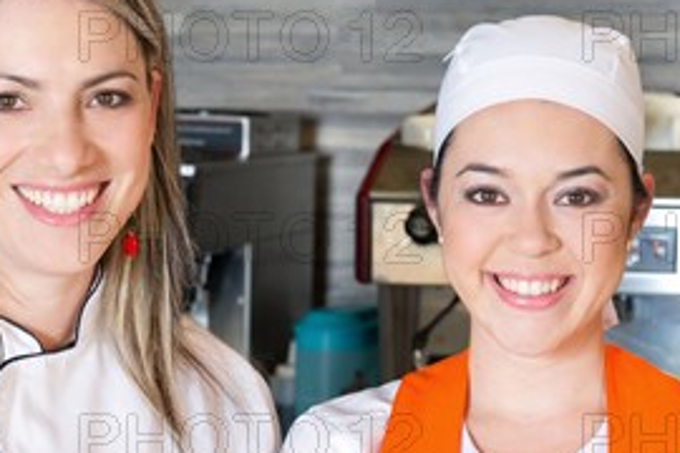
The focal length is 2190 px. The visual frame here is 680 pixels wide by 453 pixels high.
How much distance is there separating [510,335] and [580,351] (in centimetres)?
8

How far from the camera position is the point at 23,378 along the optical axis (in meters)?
1.89

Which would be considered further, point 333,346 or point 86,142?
point 333,346

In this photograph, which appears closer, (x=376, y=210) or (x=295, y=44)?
(x=376, y=210)

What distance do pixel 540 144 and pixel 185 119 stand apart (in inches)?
65.0

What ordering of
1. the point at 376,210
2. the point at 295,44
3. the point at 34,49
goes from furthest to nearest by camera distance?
the point at 295,44
the point at 376,210
the point at 34,49

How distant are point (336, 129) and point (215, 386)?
1744mm

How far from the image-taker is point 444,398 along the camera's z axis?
1927 millimetres

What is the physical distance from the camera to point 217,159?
11.0 feet

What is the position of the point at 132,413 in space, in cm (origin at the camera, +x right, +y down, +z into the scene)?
(-19, 17, 195)

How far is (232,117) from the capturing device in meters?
3.46

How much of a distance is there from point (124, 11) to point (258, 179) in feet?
5.02

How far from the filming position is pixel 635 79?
1912 millimetres

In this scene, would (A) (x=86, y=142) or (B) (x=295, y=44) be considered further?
(B) (x=295, y=44)

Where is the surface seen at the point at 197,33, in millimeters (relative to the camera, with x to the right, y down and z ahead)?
(-245, -331, 3775)

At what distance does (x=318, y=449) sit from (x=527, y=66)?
375 mm

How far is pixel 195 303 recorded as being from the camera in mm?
3385

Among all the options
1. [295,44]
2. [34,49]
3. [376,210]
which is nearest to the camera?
[34,49]

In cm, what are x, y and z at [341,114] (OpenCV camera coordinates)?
(0, -19, 372)

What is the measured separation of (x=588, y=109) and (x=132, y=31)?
40cm

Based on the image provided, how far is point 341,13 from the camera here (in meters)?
3.69

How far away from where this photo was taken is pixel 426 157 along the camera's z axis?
3210 mm

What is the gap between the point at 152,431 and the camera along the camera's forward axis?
1949mm
